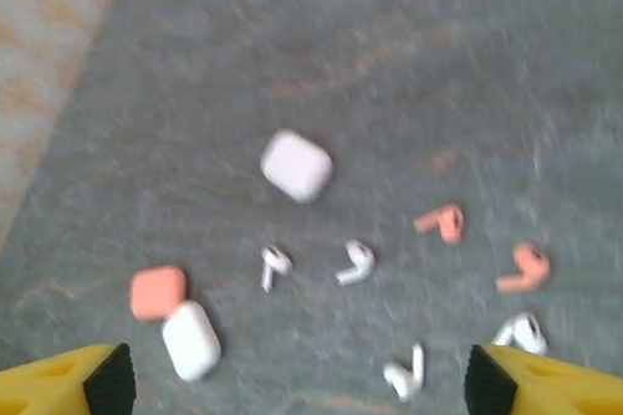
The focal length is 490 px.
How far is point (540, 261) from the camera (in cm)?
27.4
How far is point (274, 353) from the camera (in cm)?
36.5
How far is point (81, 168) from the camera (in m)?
0.593
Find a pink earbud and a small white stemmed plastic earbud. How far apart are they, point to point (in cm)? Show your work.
Pink earbud: at (531, 261), depth ≈ 27.6 cm
Small white stemmed plastic earbud: at (359, 255), depth ≈ 33.7 cm
Offset in the image plane ≈ 9.0 cm
Depth offset = 33.7 - 27.6 = 6.1 cm
Distance = √(offset in the image plane² + depth offset²) = √(9.0² + 6.1²) = 10.9 cm
